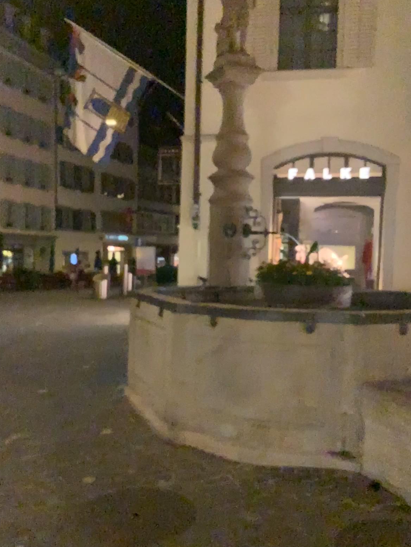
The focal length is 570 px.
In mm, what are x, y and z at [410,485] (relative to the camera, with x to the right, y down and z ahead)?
(1236, 1285, 3421)

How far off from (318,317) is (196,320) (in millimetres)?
947

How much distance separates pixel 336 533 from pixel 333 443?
39.0 inches

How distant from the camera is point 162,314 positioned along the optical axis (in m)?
4.64

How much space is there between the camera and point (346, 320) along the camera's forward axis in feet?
13.1

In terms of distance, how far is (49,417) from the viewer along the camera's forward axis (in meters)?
4.85

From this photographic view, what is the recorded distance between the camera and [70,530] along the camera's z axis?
3.08 metres

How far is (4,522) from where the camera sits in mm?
3188

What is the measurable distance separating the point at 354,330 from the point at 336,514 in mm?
1266

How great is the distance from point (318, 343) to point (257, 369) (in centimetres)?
47

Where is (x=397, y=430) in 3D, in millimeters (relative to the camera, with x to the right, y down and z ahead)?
(1182, 972, 3503)

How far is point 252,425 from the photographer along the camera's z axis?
13.5 feet

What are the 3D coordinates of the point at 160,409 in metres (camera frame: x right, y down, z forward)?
(-0.37, 1.12, 4.60)

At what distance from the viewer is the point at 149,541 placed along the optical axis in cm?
296

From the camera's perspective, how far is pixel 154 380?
4.64m

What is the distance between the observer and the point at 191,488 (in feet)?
11.8
